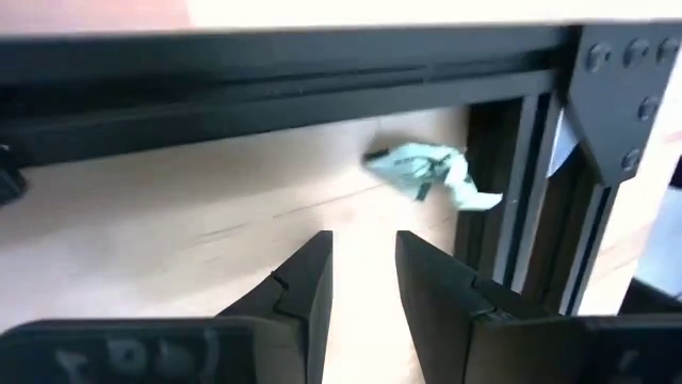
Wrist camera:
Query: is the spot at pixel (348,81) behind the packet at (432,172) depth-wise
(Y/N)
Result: N
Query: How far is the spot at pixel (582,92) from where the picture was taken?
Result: 0.111 metres
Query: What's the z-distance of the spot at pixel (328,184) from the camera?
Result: 0.107 metres
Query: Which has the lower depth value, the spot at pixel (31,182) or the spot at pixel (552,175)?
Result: the spot at pixel (31,182)
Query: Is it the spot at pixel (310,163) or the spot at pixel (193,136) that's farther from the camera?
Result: the spot at pixel (310,163)
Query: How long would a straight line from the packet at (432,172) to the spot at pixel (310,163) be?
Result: 0.037 metres
